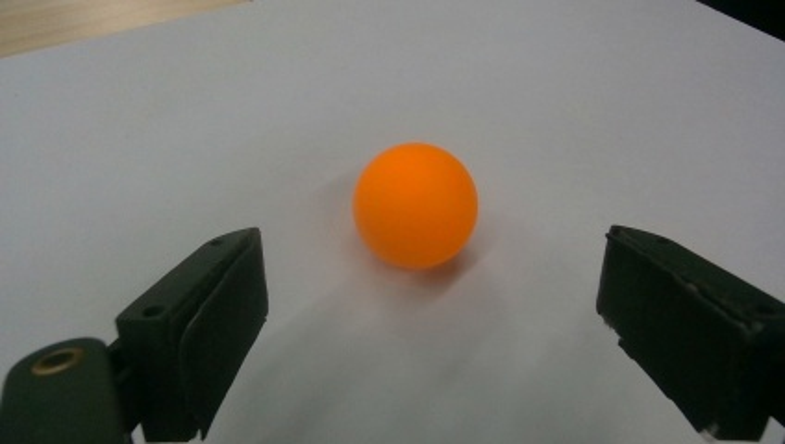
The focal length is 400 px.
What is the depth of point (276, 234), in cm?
14.2
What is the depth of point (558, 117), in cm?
19.7
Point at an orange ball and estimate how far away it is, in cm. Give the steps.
Position in the image: (415, 191)
Edge pixels: (415, 143), (415, 269)
Size in the image = 269 - 143 = 126 px
Real size ≈ 3.9 cm
Distance from the camera = focal length × real size / size in the image = 400 × 3.9 / 126 = 12.4 cm
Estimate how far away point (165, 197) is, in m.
0.15
